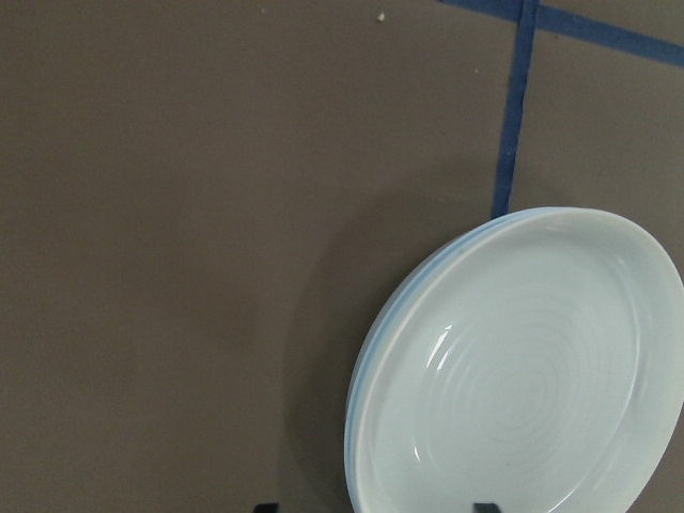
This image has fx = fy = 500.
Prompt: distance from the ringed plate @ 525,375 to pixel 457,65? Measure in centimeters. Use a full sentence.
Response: The actual distance between the ringed plate @ 525,375 and pixel 457,65 is close to 14.6 cm.

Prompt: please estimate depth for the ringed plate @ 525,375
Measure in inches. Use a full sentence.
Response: The range from the camera to the ringed plate @ 525,375 is 9.6 in.

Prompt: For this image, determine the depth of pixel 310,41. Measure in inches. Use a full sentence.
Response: Along the camera's viewing axis, pixel 310,41 is 7.4 in out.

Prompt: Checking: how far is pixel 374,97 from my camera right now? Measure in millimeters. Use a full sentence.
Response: Relative to the camera, pixel 374,97 sits at a depth of 200 mm.

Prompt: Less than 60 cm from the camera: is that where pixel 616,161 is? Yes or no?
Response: Yes

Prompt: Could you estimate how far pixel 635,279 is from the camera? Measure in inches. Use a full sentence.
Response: Pixel 635,279 lies at roughly 9.7 in from the camera.

